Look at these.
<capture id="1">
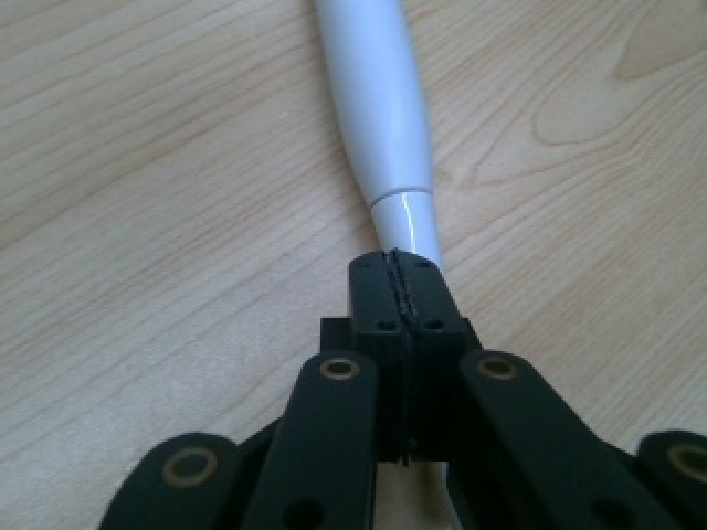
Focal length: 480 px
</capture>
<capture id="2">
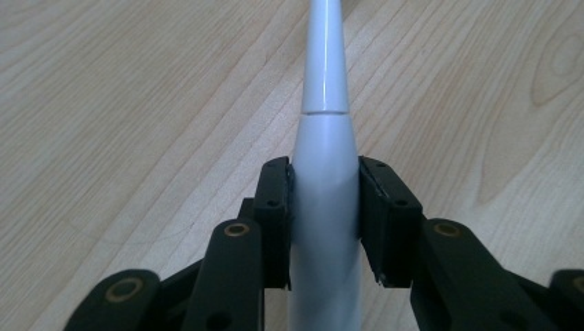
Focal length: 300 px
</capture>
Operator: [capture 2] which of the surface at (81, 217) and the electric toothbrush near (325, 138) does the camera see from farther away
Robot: The surface at (81, 217).
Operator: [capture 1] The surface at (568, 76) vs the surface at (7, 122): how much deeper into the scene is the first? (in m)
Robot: 0.03 m farther.
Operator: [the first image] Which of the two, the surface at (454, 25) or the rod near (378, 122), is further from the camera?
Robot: That's the surface at (454, 25).
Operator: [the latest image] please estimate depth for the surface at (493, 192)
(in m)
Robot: The camera is 0.14 m from the surface at (493, 192).
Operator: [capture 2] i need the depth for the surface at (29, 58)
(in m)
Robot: The surface at (29, 58) sits about 0.14 m away.
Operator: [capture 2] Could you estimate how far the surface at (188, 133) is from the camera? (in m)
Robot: It's about 0.14 m away.
